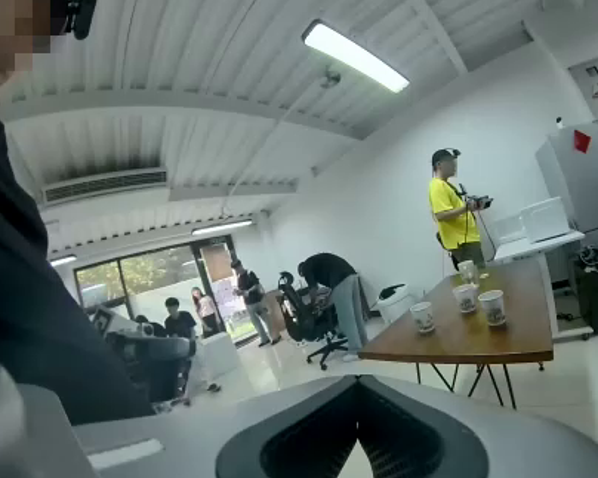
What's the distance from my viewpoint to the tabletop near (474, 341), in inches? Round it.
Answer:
Roughly 17 in.
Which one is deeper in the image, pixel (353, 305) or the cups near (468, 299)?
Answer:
Pixel (353, 305).
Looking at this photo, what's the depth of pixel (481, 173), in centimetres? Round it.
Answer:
Roughly 190 cm.
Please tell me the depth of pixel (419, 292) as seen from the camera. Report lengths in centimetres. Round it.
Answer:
Roughly 278 cm.
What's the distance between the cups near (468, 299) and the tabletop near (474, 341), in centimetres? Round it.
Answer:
Roughly 23 cm.
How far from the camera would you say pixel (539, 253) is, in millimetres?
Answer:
Roughly 913 mm.
